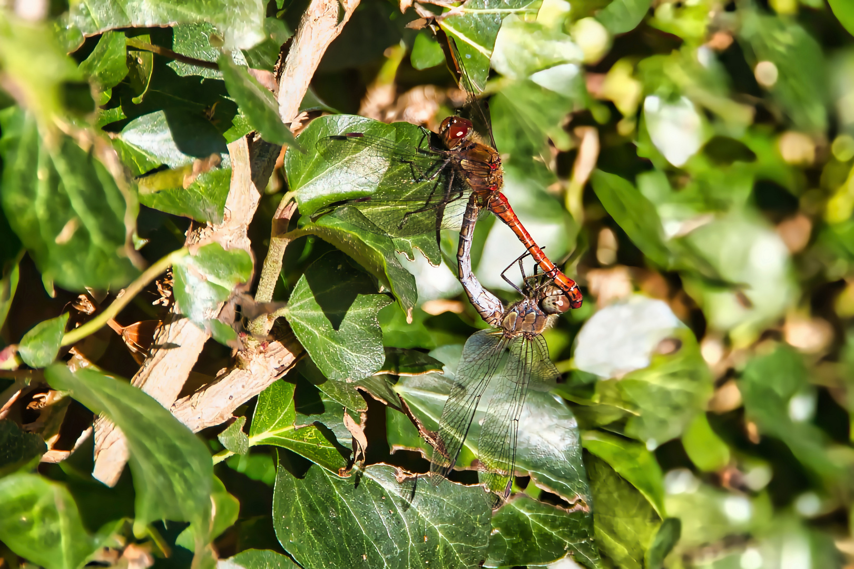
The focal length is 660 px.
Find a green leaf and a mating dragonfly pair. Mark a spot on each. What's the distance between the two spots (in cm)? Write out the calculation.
Green leaf: at (379, 521), depth ~ 12.3 cm
Mating dragonfly pair: at (438, 207), depth ~ 14.0 cm
Gap in the image plane ~ 6.2 cm
Depth gap = 14.0 - 12.3 = 1.7 cm
Straight-line distance = sqrt(gap in the image plane**2 + depth gap**2) = sqrt(6.2**2 + 1.7**2) = 6.4 cm
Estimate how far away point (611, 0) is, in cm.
16.1
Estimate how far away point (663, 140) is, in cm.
17.7
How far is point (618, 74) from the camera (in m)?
0.180
